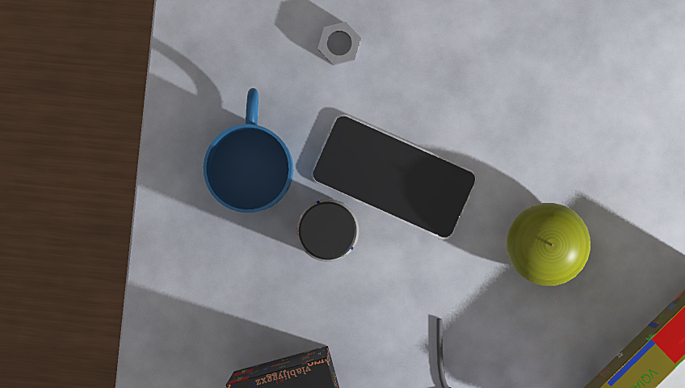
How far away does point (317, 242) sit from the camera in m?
2.26

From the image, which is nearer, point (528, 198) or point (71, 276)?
point (528, 198)

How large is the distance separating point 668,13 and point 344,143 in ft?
1.15

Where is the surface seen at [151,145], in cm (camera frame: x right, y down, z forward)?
(-19.2, -4.8, 239.3)

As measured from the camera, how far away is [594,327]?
94.19 inches

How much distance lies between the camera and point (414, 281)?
2.39 m

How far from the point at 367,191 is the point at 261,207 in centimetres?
12.8

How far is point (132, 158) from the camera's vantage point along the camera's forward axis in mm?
3263

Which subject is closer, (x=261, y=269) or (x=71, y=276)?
(x=261, y=269)

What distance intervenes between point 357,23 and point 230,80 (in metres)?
0.14

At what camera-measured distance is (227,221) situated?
2.39 meters

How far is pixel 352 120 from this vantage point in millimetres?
2384

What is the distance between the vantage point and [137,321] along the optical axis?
2.39 metres

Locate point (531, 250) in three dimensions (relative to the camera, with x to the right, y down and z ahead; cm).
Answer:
(18.4, 5.5, 232.1)

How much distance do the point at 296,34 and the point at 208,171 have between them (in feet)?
0.55

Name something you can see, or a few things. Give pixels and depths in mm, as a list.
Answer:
- mug (248, 164): 2388 mm
- nut (345, 30): 2372 mm

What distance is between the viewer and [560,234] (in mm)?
2318
